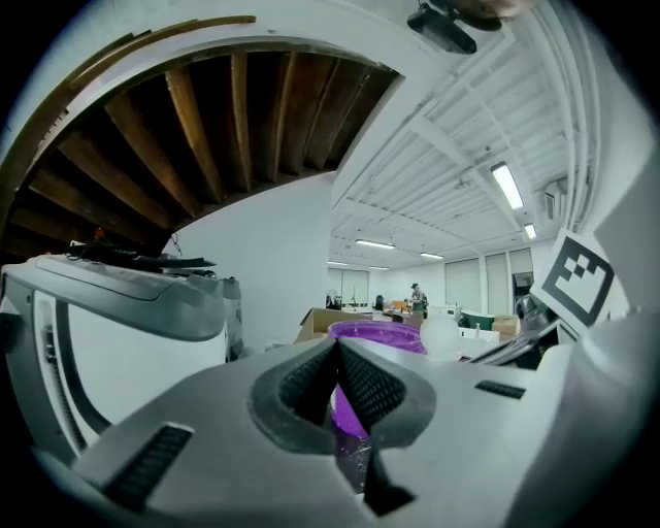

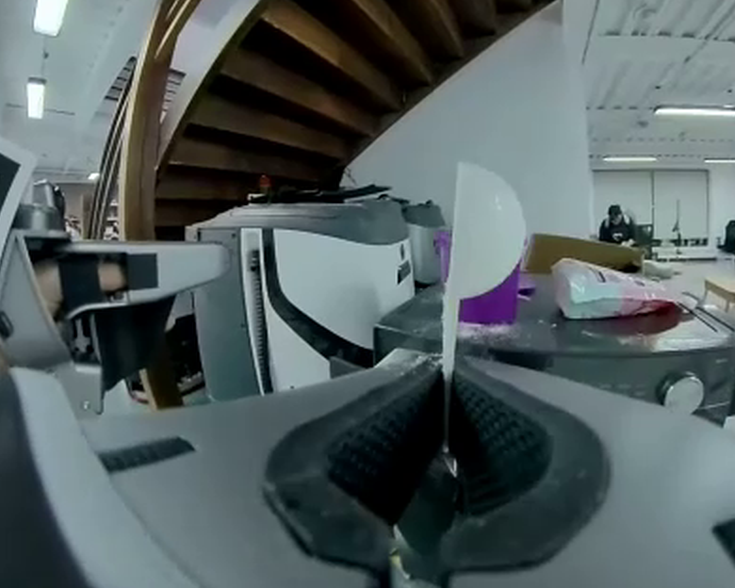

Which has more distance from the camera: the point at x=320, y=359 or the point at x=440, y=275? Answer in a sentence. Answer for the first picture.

Out of the point at x=440, y=275 and the point at x=320, y=359, the one further from the camera is the point at x=440, y=275.

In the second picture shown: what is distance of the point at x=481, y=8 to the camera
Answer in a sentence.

The camera is separated from the point at x=481, y=8 by 0.96 m.

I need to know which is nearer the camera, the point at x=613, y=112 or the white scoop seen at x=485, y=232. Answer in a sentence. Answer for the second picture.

Of the two, the point at x=613, y=112 and the white scoop seen at x=485, y=232, the one nearest the camera is the white scoop seen at x=485, y=232.

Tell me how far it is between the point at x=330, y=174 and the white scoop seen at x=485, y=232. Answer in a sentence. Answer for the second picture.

From the point at x=330, y=174 to the white scoop seen at x=485, y=232 it is 2.18 m.

